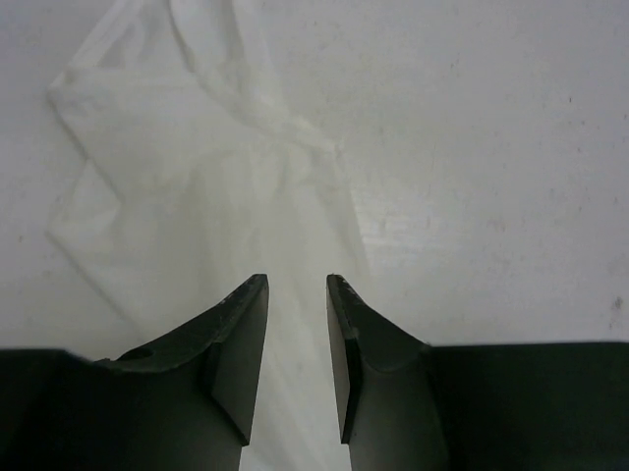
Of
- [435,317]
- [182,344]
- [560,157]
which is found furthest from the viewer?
[560,157]

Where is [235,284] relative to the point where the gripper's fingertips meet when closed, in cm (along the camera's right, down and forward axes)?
(-3.8, 0.9, 8.1)

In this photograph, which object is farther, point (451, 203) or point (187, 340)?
point (451, 203)

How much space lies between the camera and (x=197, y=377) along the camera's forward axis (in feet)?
0.217

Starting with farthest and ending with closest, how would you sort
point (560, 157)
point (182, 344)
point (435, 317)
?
point (560, 157) → point (435, 317) → point (182, 344)

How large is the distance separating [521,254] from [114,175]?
274mm

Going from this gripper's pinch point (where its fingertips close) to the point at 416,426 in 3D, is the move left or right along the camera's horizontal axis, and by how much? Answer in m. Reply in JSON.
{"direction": "right", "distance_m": 0.017}

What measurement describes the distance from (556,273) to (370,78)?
19.4cm

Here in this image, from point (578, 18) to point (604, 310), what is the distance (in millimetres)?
234

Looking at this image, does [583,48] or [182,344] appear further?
[583,48]

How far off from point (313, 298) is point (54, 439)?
0.205 m

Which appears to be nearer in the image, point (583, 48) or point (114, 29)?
point (114, 29)

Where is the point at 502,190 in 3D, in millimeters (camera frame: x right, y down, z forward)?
(141, -36, 274)

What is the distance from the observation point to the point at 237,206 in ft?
0.774

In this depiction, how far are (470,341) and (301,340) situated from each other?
0.116m

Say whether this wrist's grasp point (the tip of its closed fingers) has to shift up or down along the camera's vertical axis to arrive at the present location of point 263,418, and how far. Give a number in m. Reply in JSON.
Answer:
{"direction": "down", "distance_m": 0.088}

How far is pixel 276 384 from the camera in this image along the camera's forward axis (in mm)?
227

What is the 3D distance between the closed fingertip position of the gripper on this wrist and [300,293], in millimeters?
89

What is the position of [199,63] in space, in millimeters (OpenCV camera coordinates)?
(-69, -113, 242)

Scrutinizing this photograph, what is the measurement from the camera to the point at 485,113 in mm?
279

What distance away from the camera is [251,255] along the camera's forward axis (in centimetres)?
23.4

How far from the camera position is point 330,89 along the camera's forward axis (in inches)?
10.13

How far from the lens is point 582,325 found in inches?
10.81

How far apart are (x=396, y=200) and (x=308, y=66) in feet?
0.355

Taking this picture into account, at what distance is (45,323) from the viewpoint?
0.208 metres

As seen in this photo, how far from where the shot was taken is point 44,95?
0.222m

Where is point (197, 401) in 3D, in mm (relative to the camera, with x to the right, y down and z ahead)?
(-19, 28, 66)
